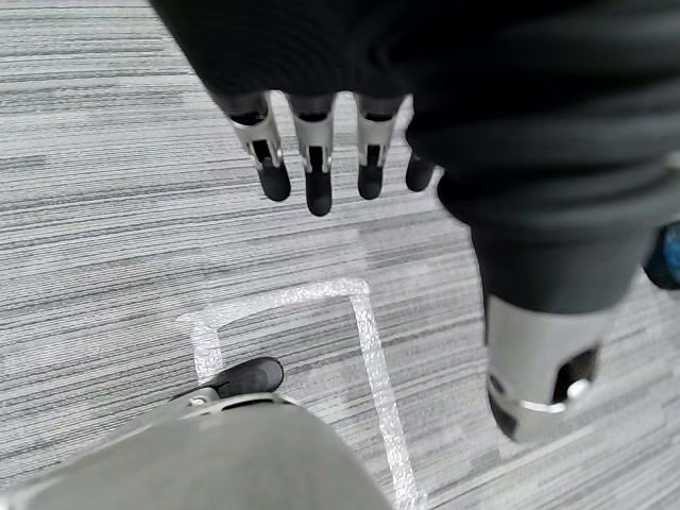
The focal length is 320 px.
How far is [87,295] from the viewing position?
0.493 metres

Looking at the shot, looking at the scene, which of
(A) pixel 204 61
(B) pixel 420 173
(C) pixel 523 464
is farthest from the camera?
(C) pixel 523 464

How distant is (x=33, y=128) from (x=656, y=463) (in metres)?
1.432

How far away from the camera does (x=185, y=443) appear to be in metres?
0.201

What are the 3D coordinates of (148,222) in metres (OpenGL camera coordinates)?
(-0.333, 0.067, -0.527)

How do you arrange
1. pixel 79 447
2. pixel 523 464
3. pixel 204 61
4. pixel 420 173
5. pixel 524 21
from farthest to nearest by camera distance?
pixel 523 464, pixel 79 447, pixel 420 173, pixel 204 61, pixel 524 21

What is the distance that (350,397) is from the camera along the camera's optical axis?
0.563 m

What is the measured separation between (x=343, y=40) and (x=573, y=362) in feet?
0.239

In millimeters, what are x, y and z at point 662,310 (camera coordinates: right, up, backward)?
(817, -126, -832)

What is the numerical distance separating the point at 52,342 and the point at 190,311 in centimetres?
19.4

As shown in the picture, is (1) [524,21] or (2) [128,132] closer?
(1) [524,21]

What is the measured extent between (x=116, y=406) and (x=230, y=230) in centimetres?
31.9

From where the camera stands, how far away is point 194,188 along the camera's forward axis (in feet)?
1.813

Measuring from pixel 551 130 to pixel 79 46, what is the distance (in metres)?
0.780

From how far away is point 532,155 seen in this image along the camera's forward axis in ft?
0.165

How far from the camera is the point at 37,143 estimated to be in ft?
1.652

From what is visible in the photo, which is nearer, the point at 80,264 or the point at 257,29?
the point at 257,29

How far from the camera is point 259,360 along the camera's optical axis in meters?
0.529

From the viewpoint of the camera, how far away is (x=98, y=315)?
493 mm

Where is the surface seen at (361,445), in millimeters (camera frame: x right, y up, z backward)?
(20, -318, -556)

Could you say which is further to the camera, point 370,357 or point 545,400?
point 370,357

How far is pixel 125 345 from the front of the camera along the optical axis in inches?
19.51

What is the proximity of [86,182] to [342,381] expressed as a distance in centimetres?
53.6
